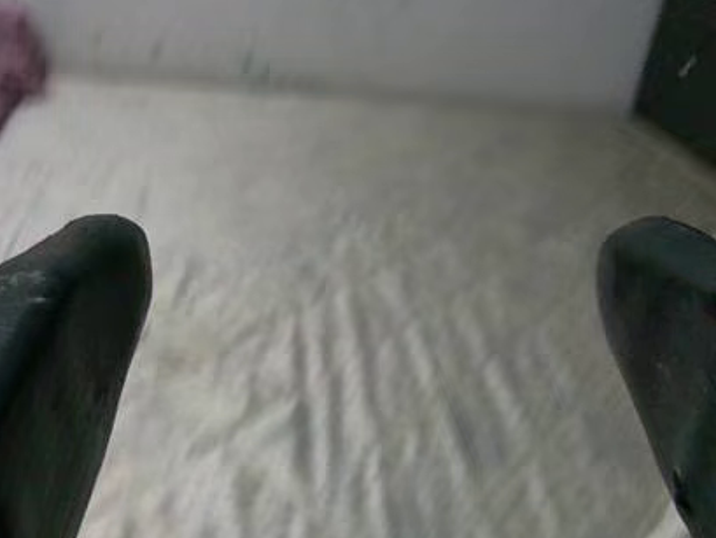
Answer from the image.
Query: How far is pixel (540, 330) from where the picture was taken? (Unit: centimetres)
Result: Close to 81.8 centimetres.
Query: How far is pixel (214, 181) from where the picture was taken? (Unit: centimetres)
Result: Close to 104.1 centimetres.
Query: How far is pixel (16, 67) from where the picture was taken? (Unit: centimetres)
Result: Close to 121.4 centimetres.
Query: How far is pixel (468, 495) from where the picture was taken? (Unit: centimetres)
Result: Close to 60.1 centimetres.
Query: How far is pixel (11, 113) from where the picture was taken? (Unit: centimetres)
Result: Close to 117.5 centimetres.
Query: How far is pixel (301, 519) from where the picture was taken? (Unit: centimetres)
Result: Close to 55.9 centimetres.
